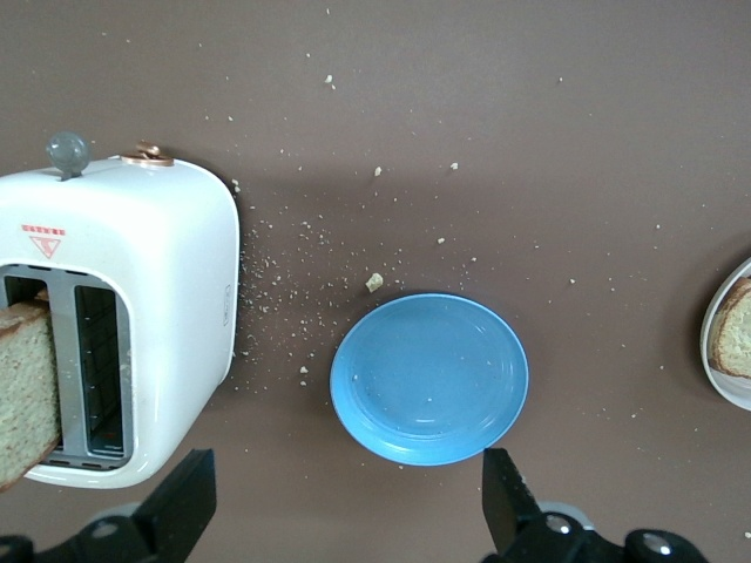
Query: Want the toaster closer to the image centre? Push it from which side, right or left?
A. right
B. left
Result: B.
Query: With sorted(objs, key=lambda o: o.x), would the toaster appear after or before a detection at the image's centre column?
A. after
B. before
Result: B.
